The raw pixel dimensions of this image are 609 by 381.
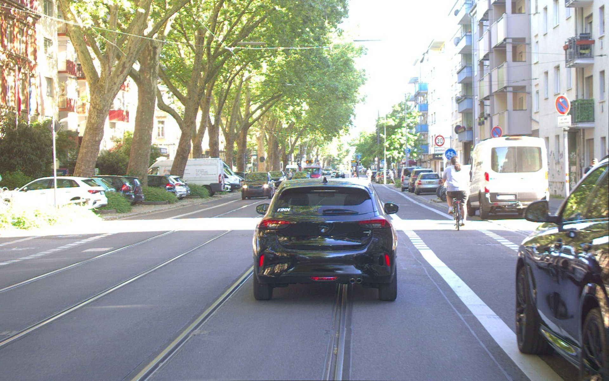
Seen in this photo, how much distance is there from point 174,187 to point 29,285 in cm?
4037

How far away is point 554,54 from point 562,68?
227 cm

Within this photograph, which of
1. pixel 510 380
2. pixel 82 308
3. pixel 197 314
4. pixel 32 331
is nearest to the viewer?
pixel 510 380

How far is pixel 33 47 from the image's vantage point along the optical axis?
71388 mm

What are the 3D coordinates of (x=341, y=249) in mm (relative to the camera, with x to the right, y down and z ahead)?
(425, 688, 11975)

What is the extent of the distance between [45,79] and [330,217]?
214 ft

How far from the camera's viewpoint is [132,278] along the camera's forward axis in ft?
51.4

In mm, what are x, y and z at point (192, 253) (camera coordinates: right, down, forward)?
(-2043, 1236, 20243)

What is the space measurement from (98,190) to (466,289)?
2611 centimetres

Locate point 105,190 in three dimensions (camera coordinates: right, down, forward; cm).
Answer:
(-709, 12, 3906)

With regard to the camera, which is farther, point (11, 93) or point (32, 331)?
point (11, 93)

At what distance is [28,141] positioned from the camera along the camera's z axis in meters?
61.3

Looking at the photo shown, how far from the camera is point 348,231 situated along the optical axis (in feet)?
39.2

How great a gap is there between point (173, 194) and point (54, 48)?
2711 centimetres

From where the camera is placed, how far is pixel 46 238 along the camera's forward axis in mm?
26333

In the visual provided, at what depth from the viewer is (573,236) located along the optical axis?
7.61m

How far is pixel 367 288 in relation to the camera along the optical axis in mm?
12217

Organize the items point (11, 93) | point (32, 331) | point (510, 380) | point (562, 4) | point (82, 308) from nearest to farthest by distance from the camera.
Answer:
point (510, 380) → point (32, 331) → point (82, 308) → point (562, 4) → point (11, 93)

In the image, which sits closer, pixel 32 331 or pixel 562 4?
pixel 32 331

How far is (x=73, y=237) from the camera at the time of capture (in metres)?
26.6

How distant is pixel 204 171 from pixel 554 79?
918 inches

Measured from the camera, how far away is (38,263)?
18.9 meters

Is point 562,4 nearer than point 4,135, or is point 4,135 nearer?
point 562,4
